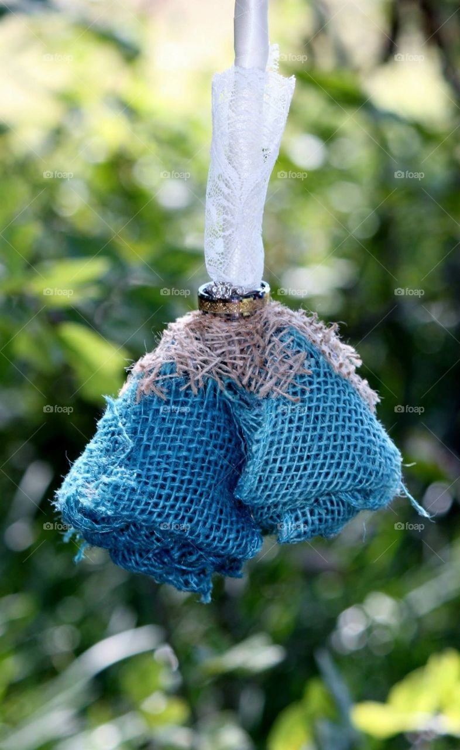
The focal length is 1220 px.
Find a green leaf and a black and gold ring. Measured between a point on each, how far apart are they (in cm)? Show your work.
Green leaf: at (68, 280), depth: about 57.0 cm
Black and gold ring: at (232, 300), depth: about 37.8 cm
Gap in the image plane: about 7.9 cm
Depth gap = 57.0 - 37.8 = 19.2 cm
Straight-line distance = sqrt(gap in the image plane^2 + depth gap^2) = sqrt(7.9^2 + 19.2^2) = 20.8 cm
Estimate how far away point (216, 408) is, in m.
0.385
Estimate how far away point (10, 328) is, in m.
0.626
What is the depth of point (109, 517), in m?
0.369
